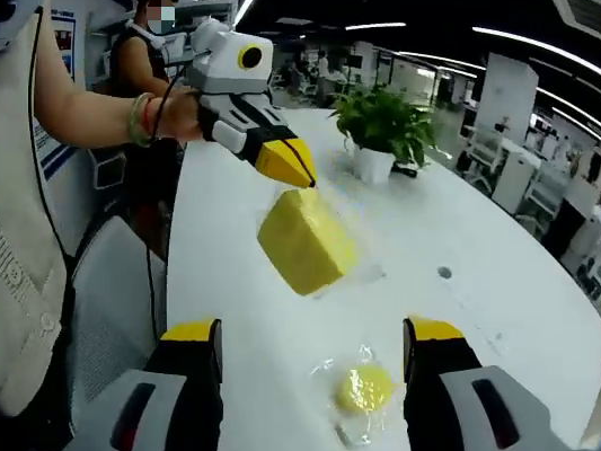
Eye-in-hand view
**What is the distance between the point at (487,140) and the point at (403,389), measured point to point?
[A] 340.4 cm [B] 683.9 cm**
[A]

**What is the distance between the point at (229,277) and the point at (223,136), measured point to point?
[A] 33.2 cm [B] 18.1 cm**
[A]

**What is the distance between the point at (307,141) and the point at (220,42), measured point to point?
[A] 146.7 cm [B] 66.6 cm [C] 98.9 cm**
[C]

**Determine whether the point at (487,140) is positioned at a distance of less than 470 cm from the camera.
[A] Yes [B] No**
[A]

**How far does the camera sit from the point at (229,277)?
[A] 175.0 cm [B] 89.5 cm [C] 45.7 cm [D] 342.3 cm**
[C]

